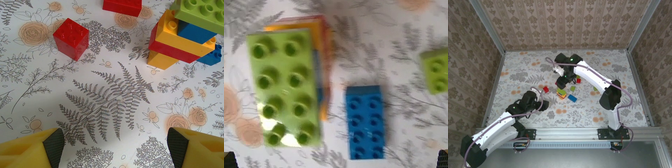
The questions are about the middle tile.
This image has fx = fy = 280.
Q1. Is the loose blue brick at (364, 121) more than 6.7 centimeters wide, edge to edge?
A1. no

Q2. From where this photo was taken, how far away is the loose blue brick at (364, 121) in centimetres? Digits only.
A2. 24.3

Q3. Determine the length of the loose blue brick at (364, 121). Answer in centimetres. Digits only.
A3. 6.5

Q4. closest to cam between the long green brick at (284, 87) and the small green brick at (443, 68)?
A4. long green brick

